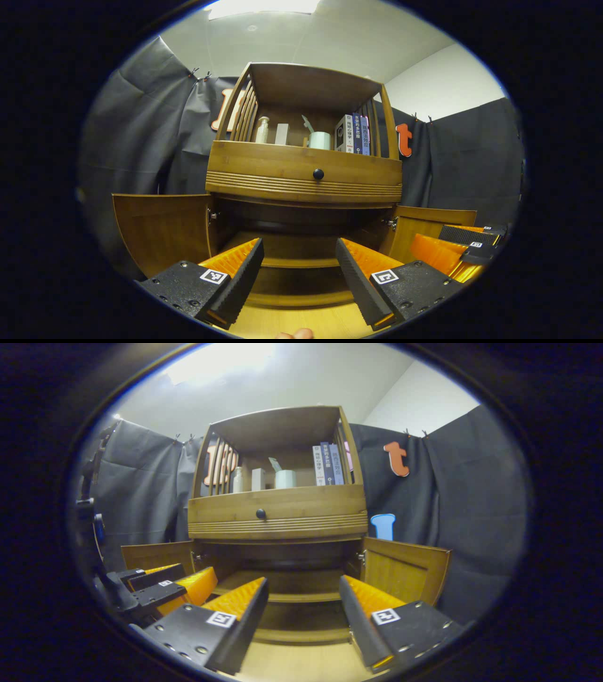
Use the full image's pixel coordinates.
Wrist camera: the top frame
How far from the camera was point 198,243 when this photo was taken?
0.246m

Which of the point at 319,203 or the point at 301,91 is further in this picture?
the point at 301,91

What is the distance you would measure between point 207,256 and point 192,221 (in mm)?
127

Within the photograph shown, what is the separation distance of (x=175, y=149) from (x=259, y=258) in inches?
30.97

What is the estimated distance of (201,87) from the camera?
0.681m

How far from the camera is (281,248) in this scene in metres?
0.466

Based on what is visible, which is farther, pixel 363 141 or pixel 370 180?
pixel 363 141

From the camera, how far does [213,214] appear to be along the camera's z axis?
330 millimetres

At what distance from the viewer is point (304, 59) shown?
1240 mm

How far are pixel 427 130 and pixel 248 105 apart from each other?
117.8cm

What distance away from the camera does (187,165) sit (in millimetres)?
640

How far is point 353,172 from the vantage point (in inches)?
13.69

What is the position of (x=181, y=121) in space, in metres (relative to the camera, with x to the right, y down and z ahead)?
(-0.674, -0.327, 0.608)

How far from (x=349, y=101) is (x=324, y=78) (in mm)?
200

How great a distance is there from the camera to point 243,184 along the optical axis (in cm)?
31.7

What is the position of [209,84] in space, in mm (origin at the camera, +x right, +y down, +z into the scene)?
(-615, -660, 708)

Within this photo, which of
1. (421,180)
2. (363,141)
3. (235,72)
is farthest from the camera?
(235,72)
